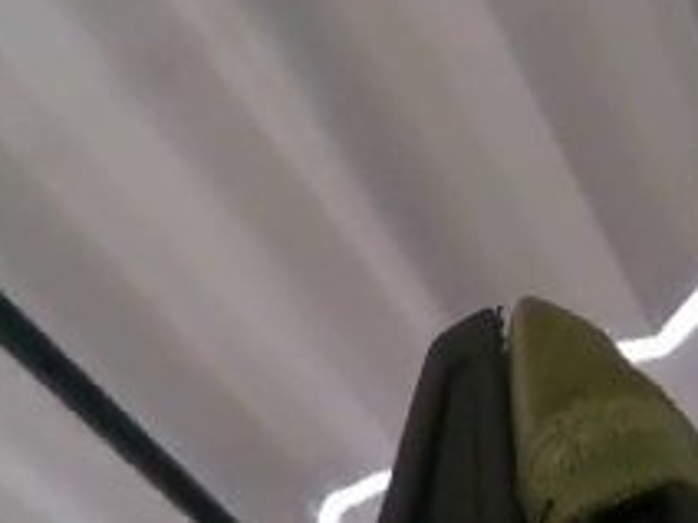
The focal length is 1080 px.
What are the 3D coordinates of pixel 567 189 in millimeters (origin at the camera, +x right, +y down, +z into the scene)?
(286, -92, 1390)

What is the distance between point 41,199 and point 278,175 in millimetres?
269

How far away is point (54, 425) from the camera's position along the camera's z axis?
140.9 centimetres

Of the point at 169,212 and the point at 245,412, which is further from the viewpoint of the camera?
the point at 245,412

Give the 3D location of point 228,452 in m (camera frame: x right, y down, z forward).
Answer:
(-0.167, 0.272, 1.506)

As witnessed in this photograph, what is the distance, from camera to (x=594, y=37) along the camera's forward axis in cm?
127.1

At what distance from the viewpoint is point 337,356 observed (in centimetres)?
147.3

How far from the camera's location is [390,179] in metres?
1.324

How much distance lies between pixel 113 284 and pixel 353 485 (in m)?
0.523

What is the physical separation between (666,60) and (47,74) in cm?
71.5

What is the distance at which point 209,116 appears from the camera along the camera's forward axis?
1228 mm

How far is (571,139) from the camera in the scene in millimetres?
1347

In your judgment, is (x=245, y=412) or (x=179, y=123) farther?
(x=245, y=412)

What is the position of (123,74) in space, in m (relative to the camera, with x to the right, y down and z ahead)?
(-0.235, -0.195, 1.175)

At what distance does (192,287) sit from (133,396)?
17.9cm

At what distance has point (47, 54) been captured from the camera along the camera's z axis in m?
1.146

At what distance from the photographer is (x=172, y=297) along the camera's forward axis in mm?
1363

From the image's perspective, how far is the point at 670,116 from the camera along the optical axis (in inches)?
53.43

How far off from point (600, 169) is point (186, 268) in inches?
21.33

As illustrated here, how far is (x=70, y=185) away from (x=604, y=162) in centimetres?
65.5
